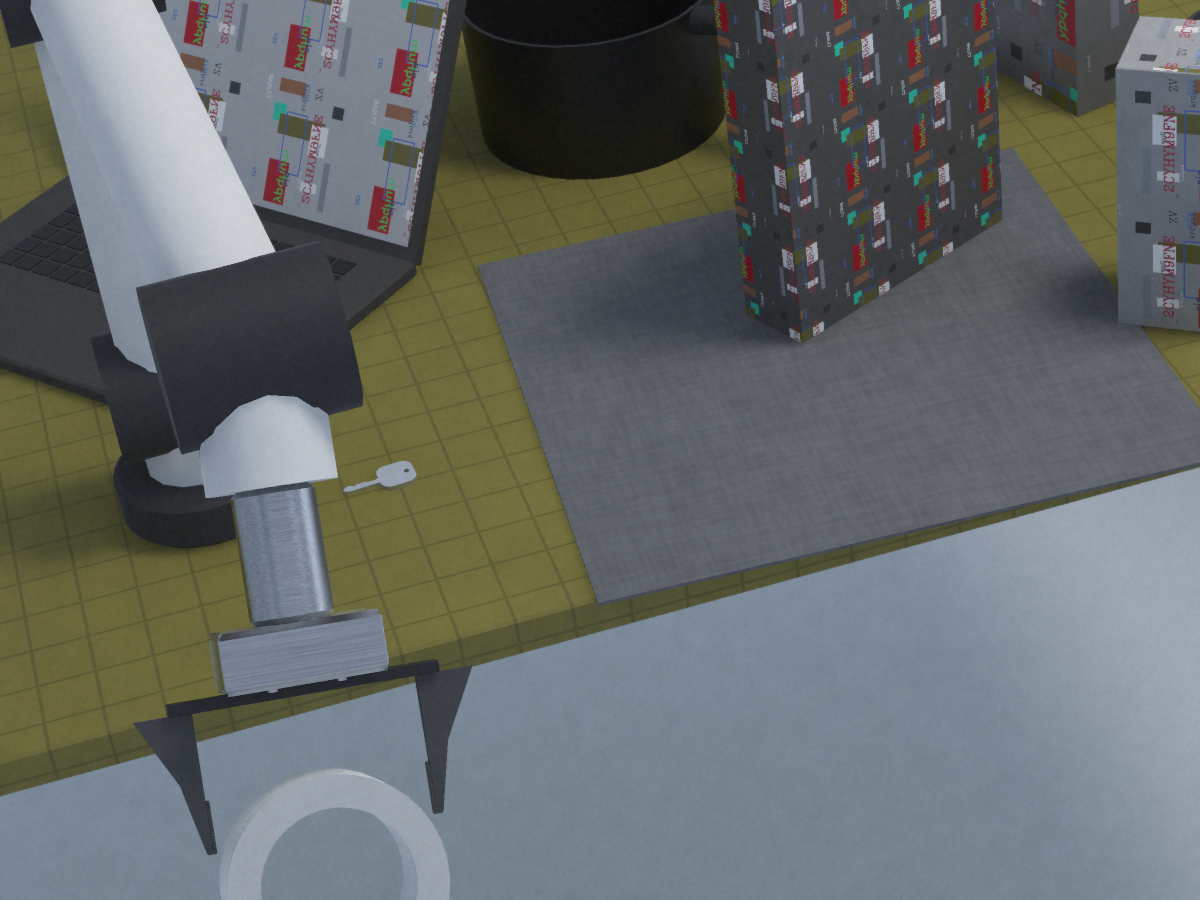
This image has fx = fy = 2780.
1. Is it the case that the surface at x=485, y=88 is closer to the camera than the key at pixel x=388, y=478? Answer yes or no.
No.
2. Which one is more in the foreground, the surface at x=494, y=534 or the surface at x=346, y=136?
The surface at x=494, y=534.
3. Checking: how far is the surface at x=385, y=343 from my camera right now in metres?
1.96 m.
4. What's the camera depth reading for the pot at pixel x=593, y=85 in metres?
2.06 m.
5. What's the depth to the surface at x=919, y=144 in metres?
1.89 m.
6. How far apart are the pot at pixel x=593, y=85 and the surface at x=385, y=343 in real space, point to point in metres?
0.26 m.
